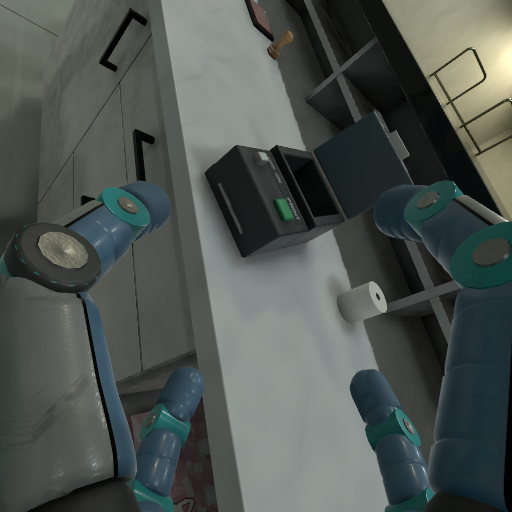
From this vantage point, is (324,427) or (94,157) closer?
(324,427)

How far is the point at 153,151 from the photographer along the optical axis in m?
0.55

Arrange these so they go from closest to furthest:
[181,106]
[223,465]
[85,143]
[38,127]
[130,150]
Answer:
[223,465] → [181,106] → [130,150] → [85,143] → [38,127]

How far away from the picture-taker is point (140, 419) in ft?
1.88

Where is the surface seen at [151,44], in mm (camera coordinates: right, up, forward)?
(-187, 378, 614)

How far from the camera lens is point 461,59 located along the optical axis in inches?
234.70

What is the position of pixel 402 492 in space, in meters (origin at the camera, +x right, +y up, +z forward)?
(0.044, -0.071, 0.102)

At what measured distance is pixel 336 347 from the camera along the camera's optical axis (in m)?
0.48

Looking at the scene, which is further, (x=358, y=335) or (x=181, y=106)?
(x=358, y=335)

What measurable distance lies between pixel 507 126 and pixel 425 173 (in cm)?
955.9

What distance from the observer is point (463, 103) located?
7.02 metres

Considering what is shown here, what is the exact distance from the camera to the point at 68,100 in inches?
36.47

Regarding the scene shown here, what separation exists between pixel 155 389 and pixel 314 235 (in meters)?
0.42

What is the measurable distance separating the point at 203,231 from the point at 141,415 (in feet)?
1.24

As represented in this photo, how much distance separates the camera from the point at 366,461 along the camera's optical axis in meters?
0.42

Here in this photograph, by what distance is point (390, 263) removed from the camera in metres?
0.80

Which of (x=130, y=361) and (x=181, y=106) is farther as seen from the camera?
(x=130, y=361)

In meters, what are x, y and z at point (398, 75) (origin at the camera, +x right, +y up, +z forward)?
(0.268, 0.339, 0.644)

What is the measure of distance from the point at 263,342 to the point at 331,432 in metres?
0.14

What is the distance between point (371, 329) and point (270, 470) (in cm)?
33.5

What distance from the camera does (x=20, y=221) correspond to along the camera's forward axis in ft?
3.38

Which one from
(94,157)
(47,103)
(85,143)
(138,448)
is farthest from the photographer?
(47,103)

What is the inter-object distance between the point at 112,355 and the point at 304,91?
75.7 cm
